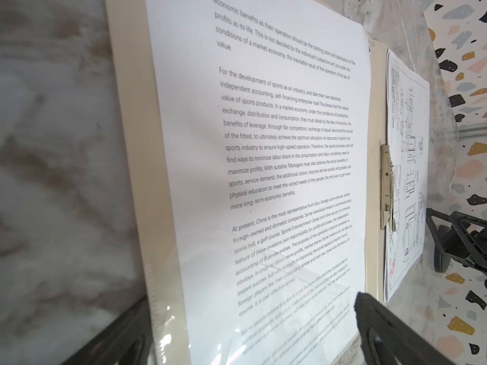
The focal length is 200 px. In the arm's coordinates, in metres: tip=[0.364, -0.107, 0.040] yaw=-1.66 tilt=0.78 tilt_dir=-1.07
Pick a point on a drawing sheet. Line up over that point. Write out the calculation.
Drawing sheet: pixel (409, 96)
Where the gripper would land: (220, 284)
Offset right in the image ~ 0.326 m
Offset up in the image ~ 0.171 m
Image right, in the arm's axes = (cos(yaw), sin(yaw)) = (cos(-1.66), sin(-1.66)) = (-0.089, -0.996)
Image up, in the arm's axes = (-sin(yaw), cos(yaw)) = (0.996, -0.089)
Move = offset right * image right + offset up * image up = 0.326 * (-0.089, -0.996) + 0.171 * (0.996, -0.089) = (0.141, -0.340) m
New position = tip + move = (0.364, -0.107) + (0.141, -0.340) = (0.505, -0.447) m
Distance to move = sqrt(0.141**2 + (-0.340)**2) = 0.368 m
Lined up before the move (within 0.02 m)? 0.368 >= 0.02, so no
